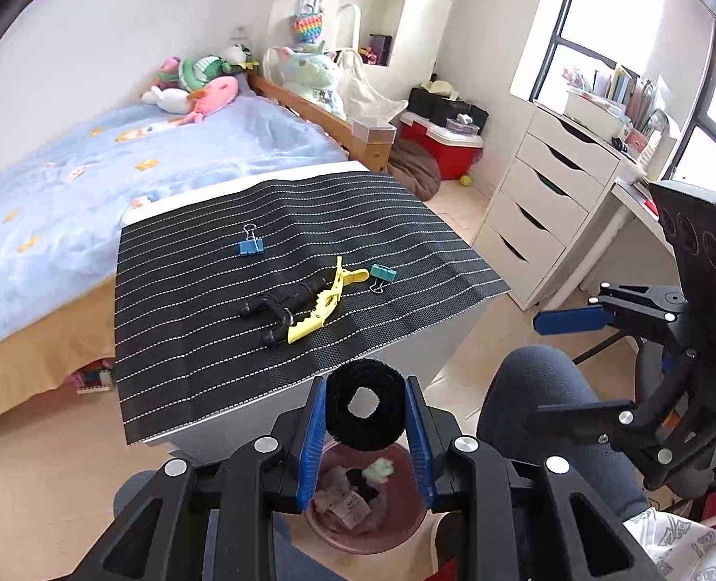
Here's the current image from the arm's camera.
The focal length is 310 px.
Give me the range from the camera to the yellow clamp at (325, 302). 26.6 cm
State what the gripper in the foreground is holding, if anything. It is holding a fuzzy black ring that looks like a hair tie.
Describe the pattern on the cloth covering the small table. Thin white lines on black
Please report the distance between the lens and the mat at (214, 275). 28.8 cm
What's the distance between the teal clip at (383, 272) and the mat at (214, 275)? 17.5 cm
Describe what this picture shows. A black gripper is held in front of a small table with hair clips and binder clips on a dark cloth, in a bedroom with a bed, soft toys and a white chest of drawers.
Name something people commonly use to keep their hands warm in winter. Gloves or mittens
